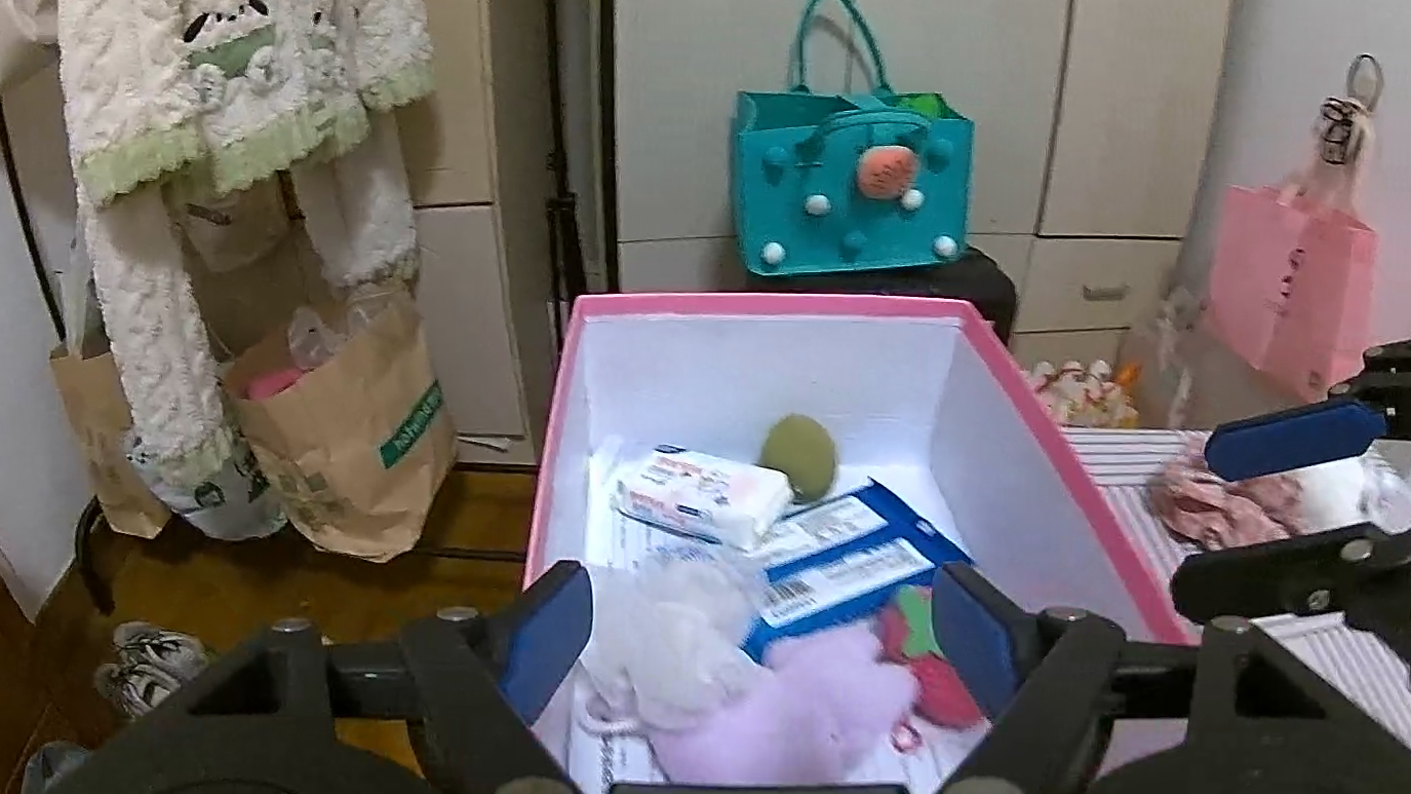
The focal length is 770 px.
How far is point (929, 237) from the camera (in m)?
0.96
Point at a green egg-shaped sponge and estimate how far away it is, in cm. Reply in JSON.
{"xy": [798, 446], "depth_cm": 39.4}
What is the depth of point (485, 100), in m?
1.04
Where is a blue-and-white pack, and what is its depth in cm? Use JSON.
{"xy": [838, 558], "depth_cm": 35.7}
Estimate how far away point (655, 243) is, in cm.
109.1
